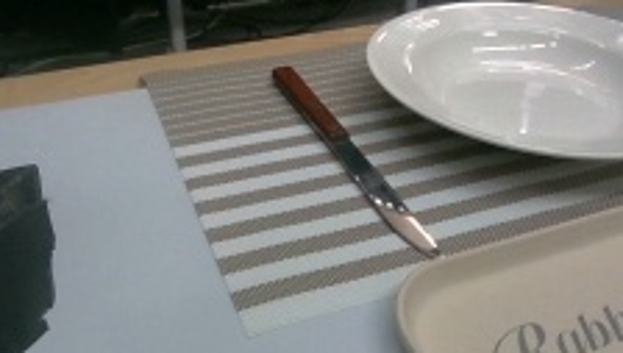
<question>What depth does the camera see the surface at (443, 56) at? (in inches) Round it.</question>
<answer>Approximately 17 inches.</answer>
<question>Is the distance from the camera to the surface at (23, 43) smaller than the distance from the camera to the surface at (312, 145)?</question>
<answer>No.</answer>
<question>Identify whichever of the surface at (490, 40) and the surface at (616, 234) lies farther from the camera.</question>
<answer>The surface at (490, 40).</answer>
